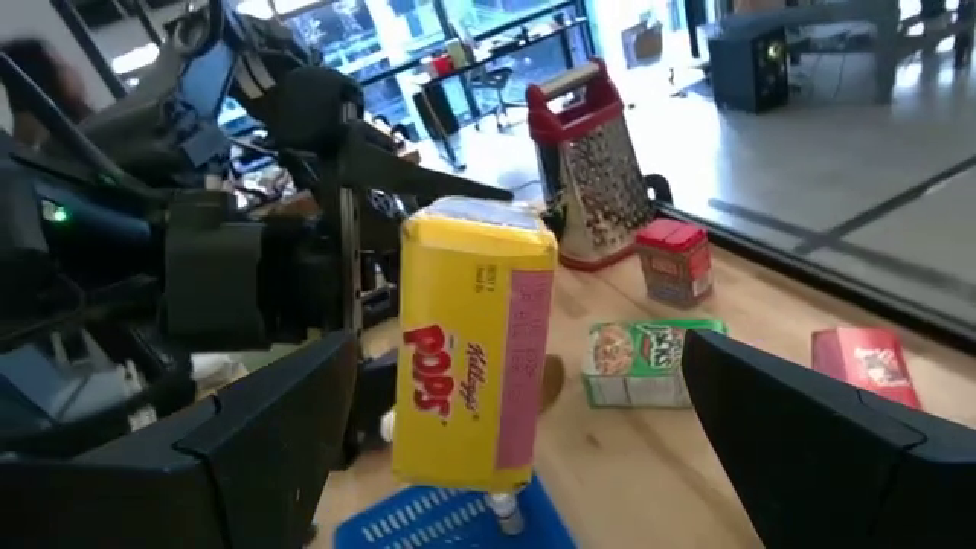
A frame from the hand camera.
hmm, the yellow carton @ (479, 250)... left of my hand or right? left
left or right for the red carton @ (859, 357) right
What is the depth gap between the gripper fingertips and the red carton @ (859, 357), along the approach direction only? about 13.4 centimeters
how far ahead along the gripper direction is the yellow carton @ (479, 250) about 1.4 centimeters
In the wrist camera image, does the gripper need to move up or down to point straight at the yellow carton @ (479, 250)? up
